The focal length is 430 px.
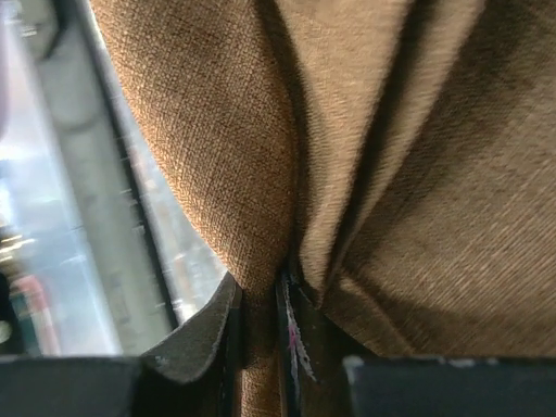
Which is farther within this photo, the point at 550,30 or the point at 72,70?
the point at 72,70

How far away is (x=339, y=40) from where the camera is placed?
0.332ft

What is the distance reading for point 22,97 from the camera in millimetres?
383

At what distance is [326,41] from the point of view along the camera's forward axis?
104mm

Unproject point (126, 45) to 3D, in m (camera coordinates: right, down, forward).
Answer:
(-0.040, -0.043, 0.112)

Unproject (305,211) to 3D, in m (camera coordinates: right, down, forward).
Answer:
(0.008, 0.001, 0.120)

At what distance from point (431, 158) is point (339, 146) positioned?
0.02m

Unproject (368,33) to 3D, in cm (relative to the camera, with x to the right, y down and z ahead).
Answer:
(2.0, -3.8, 9.4)

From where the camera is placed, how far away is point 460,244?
9.4 cm

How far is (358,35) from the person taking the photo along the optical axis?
0.10 m

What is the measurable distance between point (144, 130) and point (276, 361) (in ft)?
0.26

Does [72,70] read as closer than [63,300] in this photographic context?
Yes

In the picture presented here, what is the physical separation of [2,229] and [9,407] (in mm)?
809

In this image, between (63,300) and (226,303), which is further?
(63,300)

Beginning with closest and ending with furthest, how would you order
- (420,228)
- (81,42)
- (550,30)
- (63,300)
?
(550,30) → (420,228) → (81,42) → (63,300)

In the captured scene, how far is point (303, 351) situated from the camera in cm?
8.1

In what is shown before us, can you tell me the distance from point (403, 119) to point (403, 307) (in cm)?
4.7

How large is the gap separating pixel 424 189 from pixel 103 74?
0.21m

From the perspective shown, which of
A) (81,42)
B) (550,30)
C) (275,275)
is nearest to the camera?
(550,30)

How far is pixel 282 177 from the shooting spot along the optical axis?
118 mm

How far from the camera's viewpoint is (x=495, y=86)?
84mm

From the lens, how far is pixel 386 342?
0.11 m
